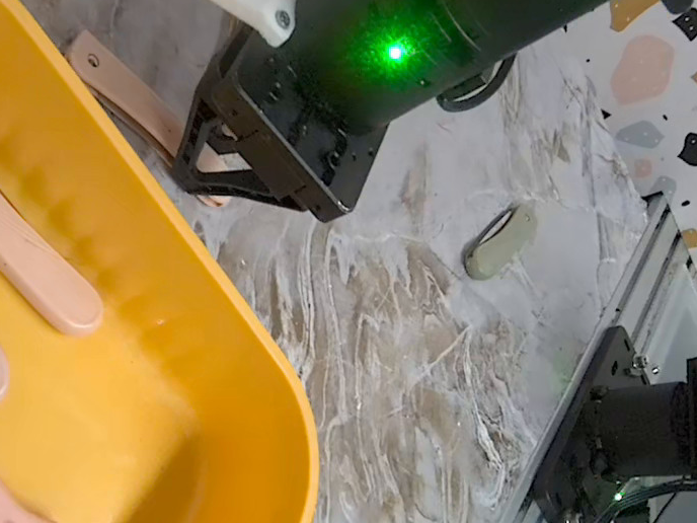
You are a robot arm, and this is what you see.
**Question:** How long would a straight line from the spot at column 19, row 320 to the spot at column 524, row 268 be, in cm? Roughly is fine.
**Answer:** around 39 centimeters

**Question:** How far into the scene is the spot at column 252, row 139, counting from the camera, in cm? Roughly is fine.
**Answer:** around 24 centimeters

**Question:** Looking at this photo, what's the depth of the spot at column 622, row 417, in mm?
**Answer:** around 538 millimeters

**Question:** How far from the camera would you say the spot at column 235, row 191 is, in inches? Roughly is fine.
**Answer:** around 12 inches

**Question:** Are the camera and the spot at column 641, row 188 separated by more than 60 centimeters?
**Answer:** yep

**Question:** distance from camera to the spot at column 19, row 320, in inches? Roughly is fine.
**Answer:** around 10 inches

